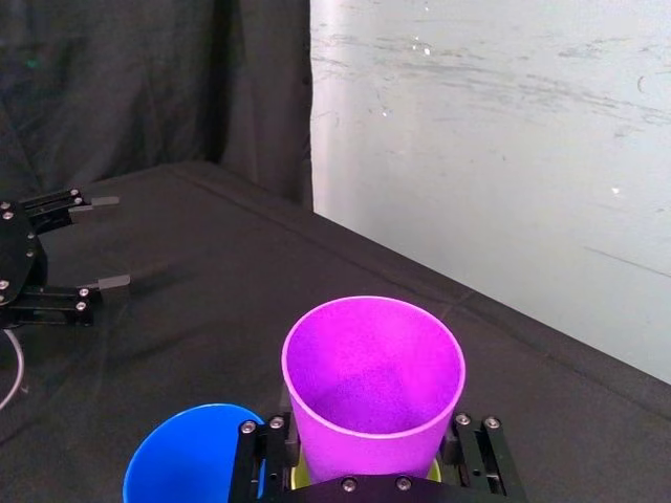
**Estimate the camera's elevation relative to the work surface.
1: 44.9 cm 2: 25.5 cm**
2: 25.5 cm

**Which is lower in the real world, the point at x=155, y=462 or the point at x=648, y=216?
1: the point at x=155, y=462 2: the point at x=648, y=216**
2: the point at x=648, y=216

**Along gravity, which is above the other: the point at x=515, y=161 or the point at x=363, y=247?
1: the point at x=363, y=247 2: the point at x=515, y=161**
2: the point at x=515, y=161

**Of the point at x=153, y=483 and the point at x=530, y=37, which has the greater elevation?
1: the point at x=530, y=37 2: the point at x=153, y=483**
1: the point at x=530, y=37

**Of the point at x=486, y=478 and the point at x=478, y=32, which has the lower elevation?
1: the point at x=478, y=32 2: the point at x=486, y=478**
2: the point at x=486, y=478

